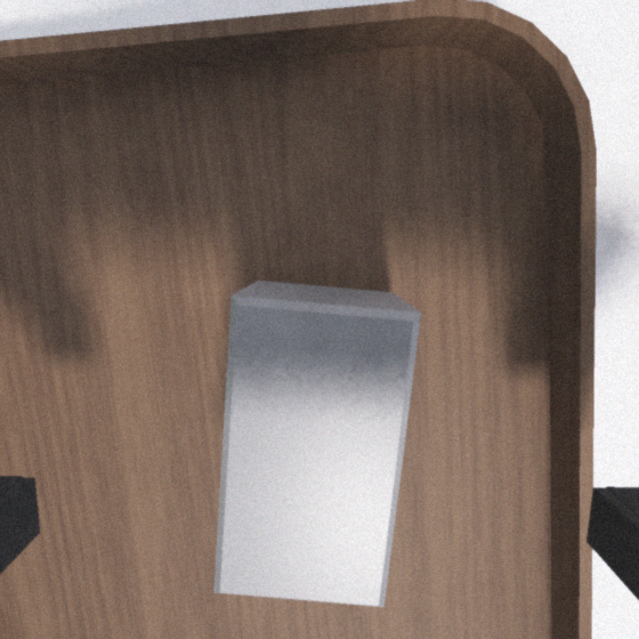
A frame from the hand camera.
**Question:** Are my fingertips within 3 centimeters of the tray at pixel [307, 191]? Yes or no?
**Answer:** No.

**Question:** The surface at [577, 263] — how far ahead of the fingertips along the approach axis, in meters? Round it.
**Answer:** Approximately 0.02 meters.

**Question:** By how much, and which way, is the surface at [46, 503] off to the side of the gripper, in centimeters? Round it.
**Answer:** Left: 7 centimeters.

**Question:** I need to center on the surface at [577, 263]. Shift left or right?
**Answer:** Right.

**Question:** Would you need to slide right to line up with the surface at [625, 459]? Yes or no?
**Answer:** Yes.

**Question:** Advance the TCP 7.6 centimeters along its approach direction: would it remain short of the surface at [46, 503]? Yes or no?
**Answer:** No.

